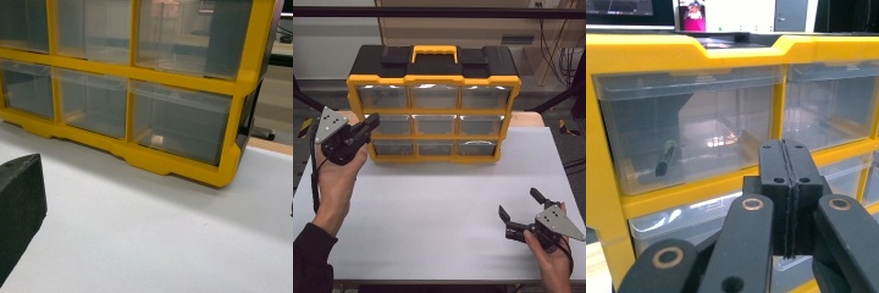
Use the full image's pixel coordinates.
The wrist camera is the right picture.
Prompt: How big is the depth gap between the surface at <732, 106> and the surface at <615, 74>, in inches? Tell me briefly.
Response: About 1.9 inches.

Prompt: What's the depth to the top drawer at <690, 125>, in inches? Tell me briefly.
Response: Depth: 7.0 inches.

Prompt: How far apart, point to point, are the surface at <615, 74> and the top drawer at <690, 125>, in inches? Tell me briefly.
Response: I get 2.2 inches.

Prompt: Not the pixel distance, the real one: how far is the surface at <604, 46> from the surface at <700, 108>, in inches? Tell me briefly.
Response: Roughly 2.5 inches.

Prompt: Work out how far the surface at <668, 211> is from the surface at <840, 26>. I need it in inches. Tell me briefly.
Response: Around 56.9 inches, point to point.

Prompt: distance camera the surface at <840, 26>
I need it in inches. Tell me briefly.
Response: It's roughly 52.0 inches from the lens.

